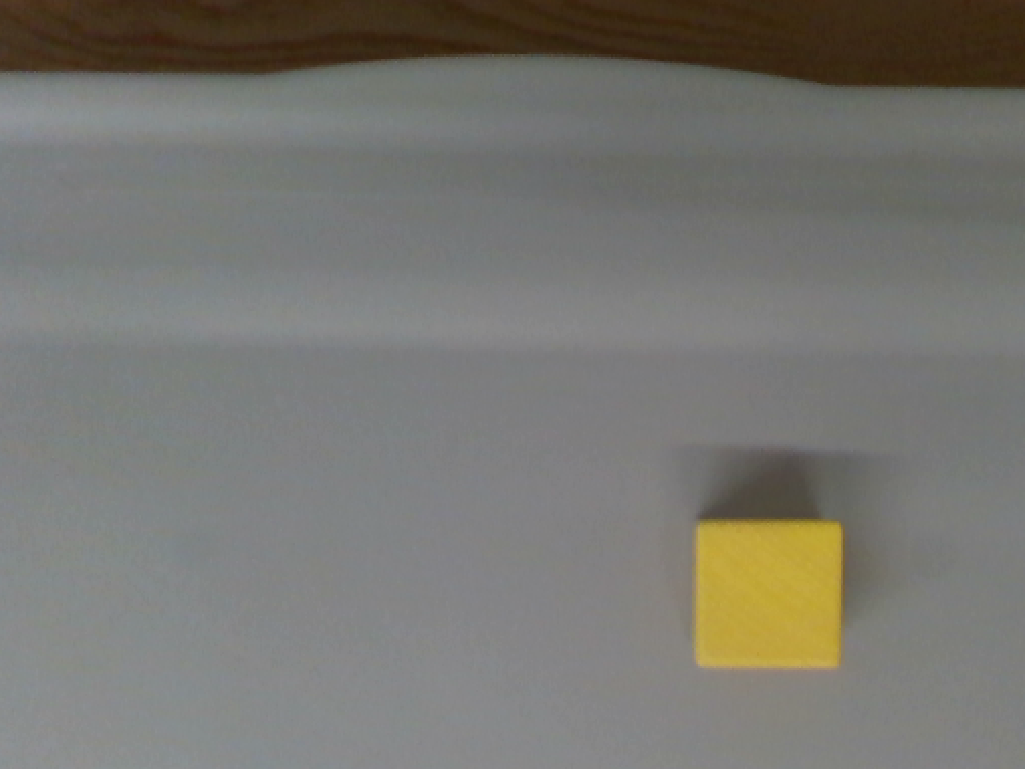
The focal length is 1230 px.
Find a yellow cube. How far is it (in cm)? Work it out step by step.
Location: (767, 602)
Edge pixels: (768, 521), (768, 667)
Size in the image = 667 − 521 = 146 px
Actual size ≈ 4.3 cm
Distance from the camera = focal length × actual size / size in the image = 1230 × 4.3 / 146 = 36.2 cm
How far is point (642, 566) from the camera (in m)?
0.41
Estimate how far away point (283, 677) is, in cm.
40.9
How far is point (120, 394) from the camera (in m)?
0.41
